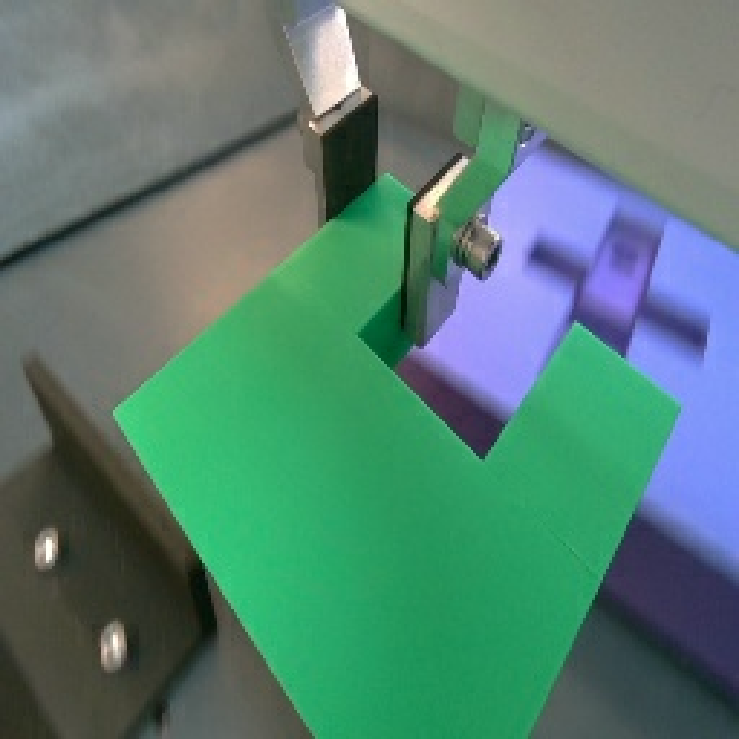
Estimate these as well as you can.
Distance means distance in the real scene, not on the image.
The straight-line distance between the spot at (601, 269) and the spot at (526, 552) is 23.5 cm.
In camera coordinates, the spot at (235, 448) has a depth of 10.8 cm.
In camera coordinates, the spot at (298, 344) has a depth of 12.1 cm.
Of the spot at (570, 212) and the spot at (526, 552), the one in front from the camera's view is the spot at (526, 552).
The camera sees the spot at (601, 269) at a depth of 28.5 cm.
